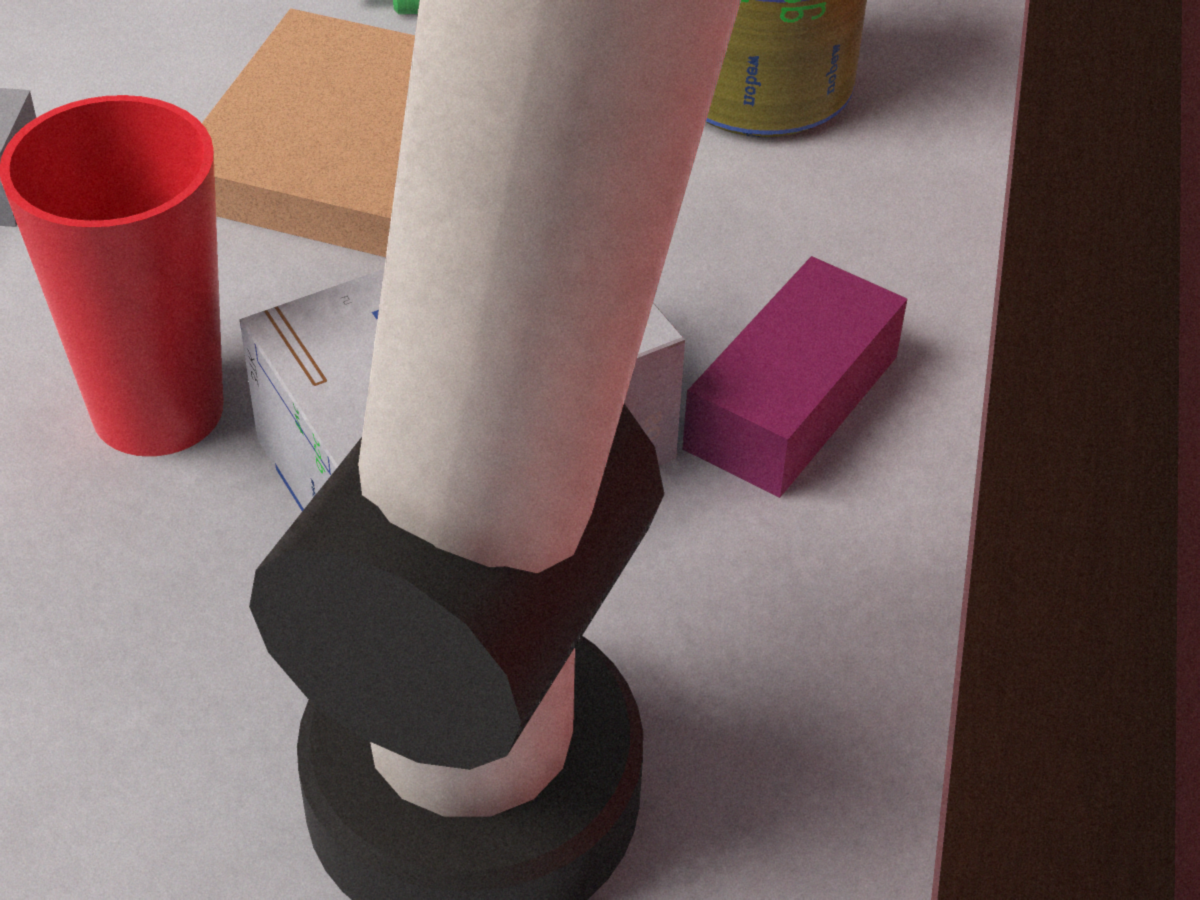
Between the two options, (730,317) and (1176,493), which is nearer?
(730,317)

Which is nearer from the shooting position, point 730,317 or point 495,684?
point 495,684

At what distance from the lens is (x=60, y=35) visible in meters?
0.848

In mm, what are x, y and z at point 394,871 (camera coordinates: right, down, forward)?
(-56, 115, 533)

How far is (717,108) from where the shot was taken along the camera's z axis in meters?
0.800

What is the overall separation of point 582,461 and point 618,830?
0.154m

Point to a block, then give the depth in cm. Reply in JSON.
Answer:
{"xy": [793, 375], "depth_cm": 67.3}

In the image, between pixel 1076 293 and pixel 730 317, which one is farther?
pixel 1076 293

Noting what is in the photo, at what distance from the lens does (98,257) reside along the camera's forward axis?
1.973 ft

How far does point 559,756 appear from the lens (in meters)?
0.548

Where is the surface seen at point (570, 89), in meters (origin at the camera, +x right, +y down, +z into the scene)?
(-0.005, -0.064, 0.346)

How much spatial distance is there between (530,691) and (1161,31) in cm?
182.0

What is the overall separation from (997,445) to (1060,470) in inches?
2.25

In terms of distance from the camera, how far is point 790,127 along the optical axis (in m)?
0.802

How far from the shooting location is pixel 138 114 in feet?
2.090

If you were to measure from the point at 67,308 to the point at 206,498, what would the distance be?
0.083 m

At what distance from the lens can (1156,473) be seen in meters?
1.657

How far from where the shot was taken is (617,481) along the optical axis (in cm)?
49.5
